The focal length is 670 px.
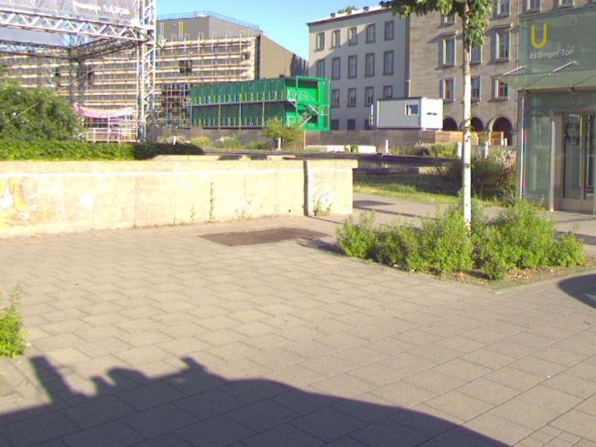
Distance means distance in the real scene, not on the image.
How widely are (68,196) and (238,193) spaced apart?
2.62 m

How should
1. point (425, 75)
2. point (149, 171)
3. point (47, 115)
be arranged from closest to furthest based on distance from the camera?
1. point (149, 171)
2. point (47, 115)
3. point (425, 75)

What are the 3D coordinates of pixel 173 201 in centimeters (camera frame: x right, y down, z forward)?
(-181, -32, 1003)

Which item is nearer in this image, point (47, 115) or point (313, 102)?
point (47, 115)

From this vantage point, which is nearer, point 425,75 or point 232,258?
point 232,258

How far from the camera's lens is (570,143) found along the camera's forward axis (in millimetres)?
14778

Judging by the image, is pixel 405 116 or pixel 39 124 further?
pixel 405 116

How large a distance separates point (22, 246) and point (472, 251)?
207 inches

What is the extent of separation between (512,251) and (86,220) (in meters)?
5.56

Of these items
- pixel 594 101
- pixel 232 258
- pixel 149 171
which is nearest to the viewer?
pixel 232 258

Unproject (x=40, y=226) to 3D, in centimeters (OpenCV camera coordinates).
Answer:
(-329, 2, 893)

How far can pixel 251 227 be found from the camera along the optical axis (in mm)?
9816

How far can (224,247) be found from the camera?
825 centimetres

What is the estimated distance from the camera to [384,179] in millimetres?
20203

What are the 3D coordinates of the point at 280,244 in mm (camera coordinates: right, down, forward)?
(-210, 243, 8589)

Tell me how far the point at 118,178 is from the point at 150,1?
8.74 meters

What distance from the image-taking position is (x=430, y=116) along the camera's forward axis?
203 ft

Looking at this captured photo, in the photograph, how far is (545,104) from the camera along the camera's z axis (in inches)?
561

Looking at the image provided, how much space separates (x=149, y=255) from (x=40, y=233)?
2189 millimetres

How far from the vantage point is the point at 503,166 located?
775 inches

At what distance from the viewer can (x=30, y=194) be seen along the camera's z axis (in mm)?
8793

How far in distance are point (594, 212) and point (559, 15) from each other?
412 cm

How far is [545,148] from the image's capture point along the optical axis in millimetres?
14377
